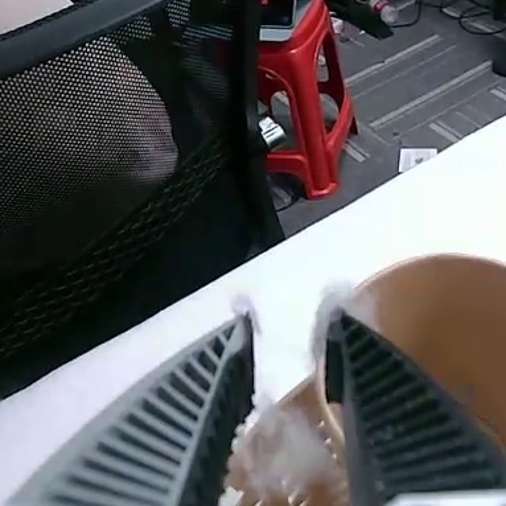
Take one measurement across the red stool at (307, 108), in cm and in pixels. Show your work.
Real span ≈ 38.8 cm
Edge pixels: (298, 25), (317, 197)
Span in the image = √((317 − 298)² + (197 − 25)²) = 173 px
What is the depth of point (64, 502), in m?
0.079
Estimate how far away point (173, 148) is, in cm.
63.0
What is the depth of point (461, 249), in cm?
42.4
